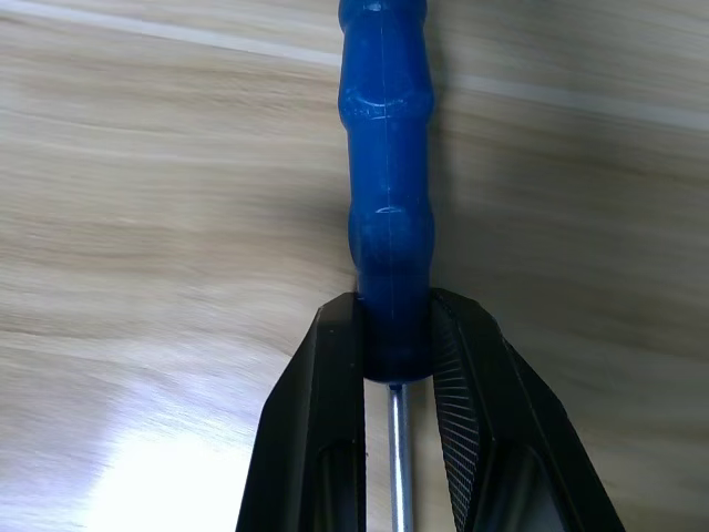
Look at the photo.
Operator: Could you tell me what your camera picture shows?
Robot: Two black gripper fingers are on either side of a blue-handled tool with a metal shaft, above a pale wood-grain surface with a bright glare at the lower left.
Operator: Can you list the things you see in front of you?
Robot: I see a tool with a blue handle and a thin metal shaft, my two black gripper fingers, and a light wood-grain surface.
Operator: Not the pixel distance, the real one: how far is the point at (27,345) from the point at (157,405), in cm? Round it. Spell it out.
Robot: four centimetres
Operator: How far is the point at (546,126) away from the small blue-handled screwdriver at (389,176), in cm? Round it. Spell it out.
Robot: six centimetres
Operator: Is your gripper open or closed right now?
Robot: My gripper is closed around the object between its fingers.
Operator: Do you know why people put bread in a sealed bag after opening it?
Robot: A sealed bag keeps the bread from drying out and going stale too quickly.
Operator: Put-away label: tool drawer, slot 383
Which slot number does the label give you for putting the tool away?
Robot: Slot 383
